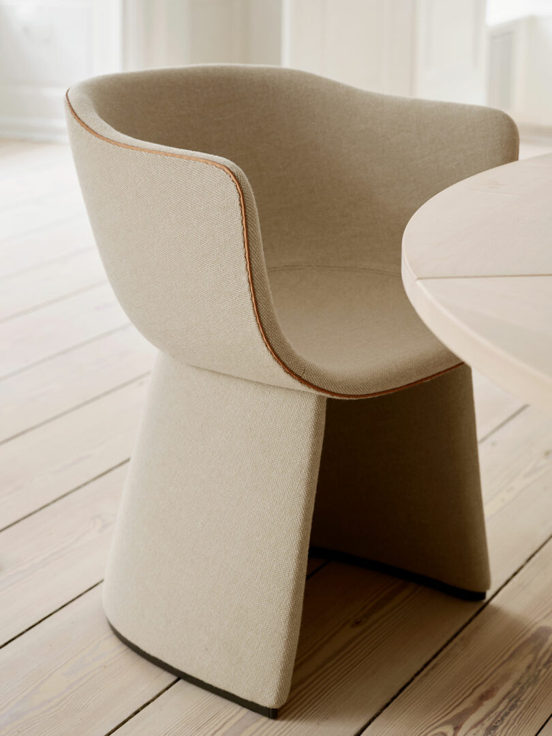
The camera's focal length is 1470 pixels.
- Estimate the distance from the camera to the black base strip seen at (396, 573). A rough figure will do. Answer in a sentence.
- I'd say 2.0 m.
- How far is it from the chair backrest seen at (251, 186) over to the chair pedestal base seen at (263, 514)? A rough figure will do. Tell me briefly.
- Somewhere around 0.4 m.
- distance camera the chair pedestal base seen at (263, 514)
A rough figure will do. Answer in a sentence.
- I'd estimate 1.7 m.
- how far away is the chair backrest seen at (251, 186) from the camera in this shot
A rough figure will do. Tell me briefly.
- Depth: 1.9 m.
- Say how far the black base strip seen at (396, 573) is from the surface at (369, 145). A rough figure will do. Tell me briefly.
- About 0.6 m apart.
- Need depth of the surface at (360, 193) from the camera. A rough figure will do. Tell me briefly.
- Roughly 2.0 m.
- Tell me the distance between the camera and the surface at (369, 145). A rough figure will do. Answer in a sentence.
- I'd say 2.0 m.
